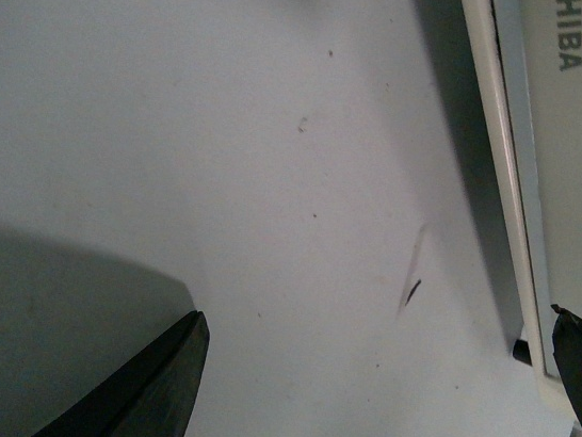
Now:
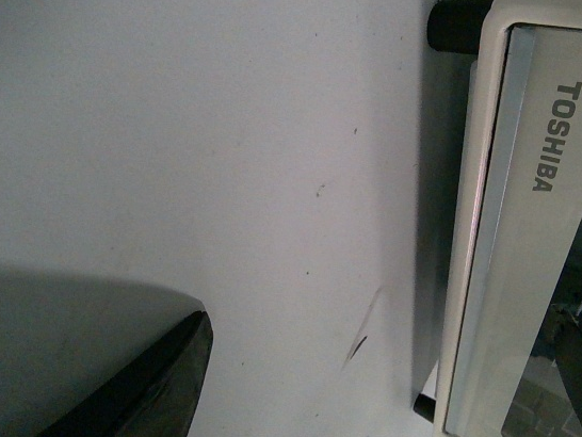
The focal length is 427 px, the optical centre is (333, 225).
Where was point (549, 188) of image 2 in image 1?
[579, 61]
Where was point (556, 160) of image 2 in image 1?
[577, 22]
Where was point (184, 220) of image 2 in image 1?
[134, 171]
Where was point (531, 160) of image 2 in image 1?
[547, 33]
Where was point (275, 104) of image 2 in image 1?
[209, 36]
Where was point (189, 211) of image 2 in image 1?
[136, 162]
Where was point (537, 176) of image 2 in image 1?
[561, 51]
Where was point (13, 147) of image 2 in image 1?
out of view
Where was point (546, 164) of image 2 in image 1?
[566, 32]
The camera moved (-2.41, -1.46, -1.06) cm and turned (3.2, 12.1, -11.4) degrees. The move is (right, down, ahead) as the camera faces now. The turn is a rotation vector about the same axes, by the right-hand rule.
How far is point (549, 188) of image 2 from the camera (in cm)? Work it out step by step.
In image 1: (579, 61)
Lens distortion: small
Without the rotation = (579, 61) rotated by (-3.2, -12.1, 11.4) degrees = (490, 139)
Disparity in x = 490 - 549 = -59 px
Pixels from centre = 490 - 333 = 157 px
Depth = (focal length * move right - pixels from centre * move ahead) / disparity = (427 * (-2.41) - 157 * (-1.06)) / (-59) = (-1029.07 - (-166.42)) / (-59) = -862.65 / (-59) = 14.6 cm
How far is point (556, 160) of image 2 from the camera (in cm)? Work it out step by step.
In image 1: (577, 22)
Lens distortion: small
Without the rotation = (577, 22) rotated by (-3.2, -12.1, 11.4) degrees = (494, 105)
Disparity in x = 494 - 556 = -62 px
Pixels from centre = 494 - 333 = 161 px
Depth = (focal length * move right - pixels from centre * move ahead) / disparity = (427 * (-2.41) - 161 * (-1.06)) / (-62) = (-1029.07 - (-170.66)) / (-62) = -858.41 / (-62) = 13.8 cm
